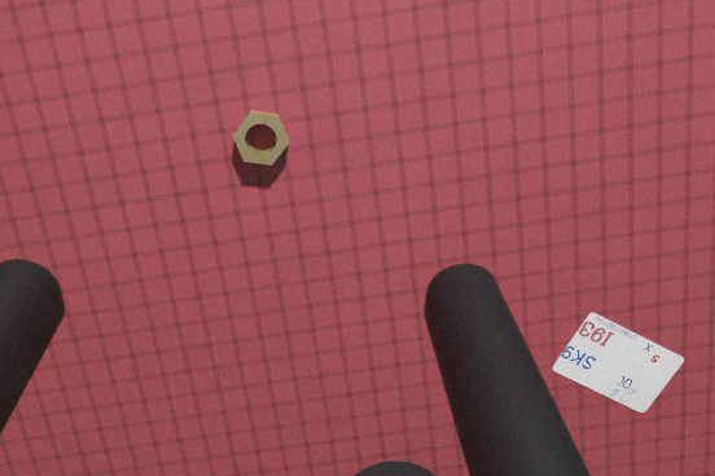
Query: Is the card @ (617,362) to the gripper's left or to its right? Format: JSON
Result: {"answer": "right"}
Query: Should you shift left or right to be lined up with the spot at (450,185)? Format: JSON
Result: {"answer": "right"}
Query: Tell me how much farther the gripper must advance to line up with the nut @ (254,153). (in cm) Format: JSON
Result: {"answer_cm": 24.8}
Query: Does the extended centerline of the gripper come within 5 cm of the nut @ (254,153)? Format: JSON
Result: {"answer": false}
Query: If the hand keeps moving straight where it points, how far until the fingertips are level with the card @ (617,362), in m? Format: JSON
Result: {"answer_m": 0.222}
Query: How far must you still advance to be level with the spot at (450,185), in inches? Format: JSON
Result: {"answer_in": 10.1}
